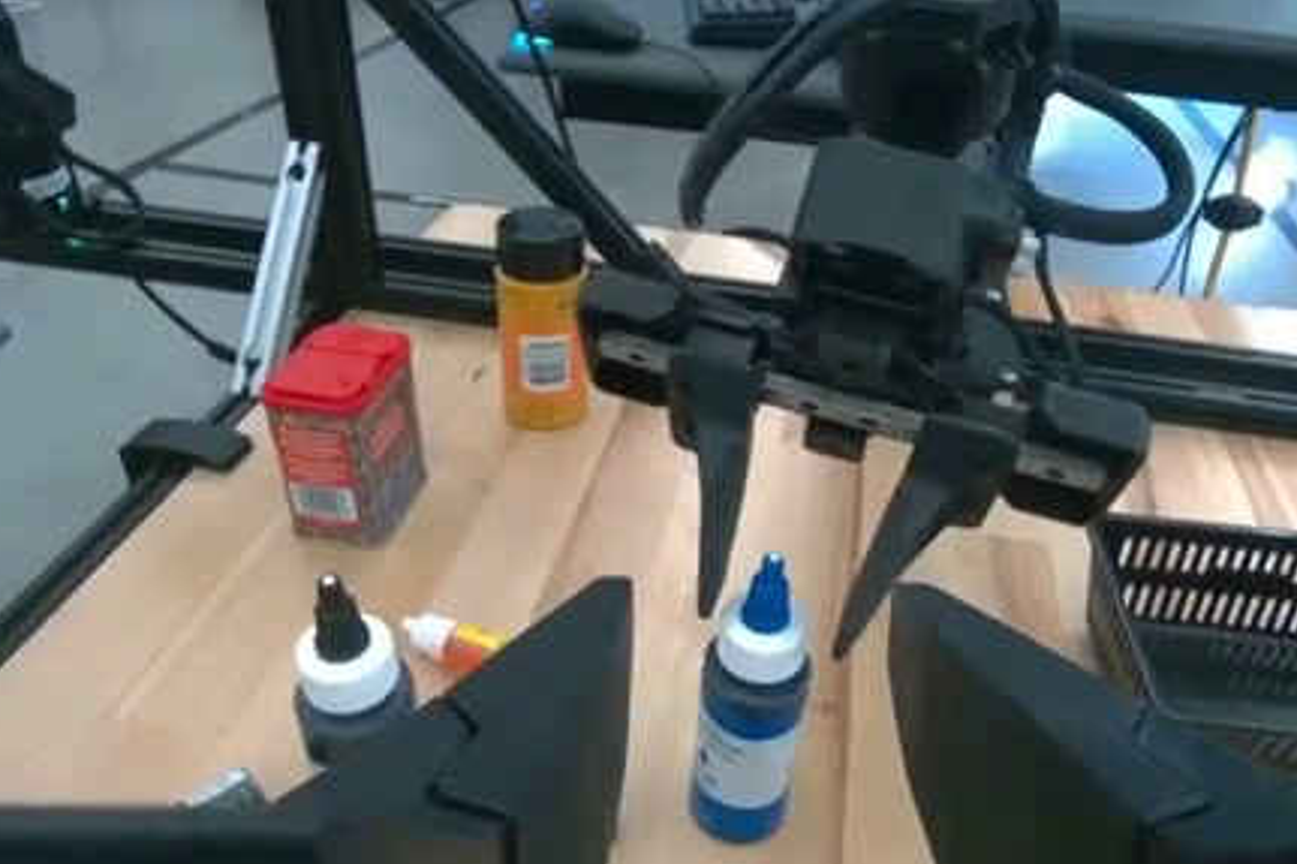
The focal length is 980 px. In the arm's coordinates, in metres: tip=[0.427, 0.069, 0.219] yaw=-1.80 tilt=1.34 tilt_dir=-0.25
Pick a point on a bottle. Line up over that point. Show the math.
Bottle: at (753, 699)
Going straight down, the gripper lands: below the image
Offset right in the image: about 0.018 m
Offset up in the image: about 0.125 m
Image right, in the arm's axes = (cos(yaw), sin(yaw)) = (cos(-1.80), sin(-1.80)) = (-0.227, -0.974)
Image up, in the arm's axes = (-sin(yaw), cos(yaw)) = (0.974, -0.227)
Move = offset right * image right + offset up * image up = 0.018 * (-0.227, -0.974) + 0.125 * (0.974, -0.227) = (0.118, -0.046) m
Goal = tip + move = (0.427, 0.069) + (0.118, -0.046) = (0.545, 0.023) m
Length of the move = sqrt(0.118^2 + (-0.046)^2) = 0.127 m
Lined up before moving (within 0.02 m)? 0.127 >= 0.02, so no
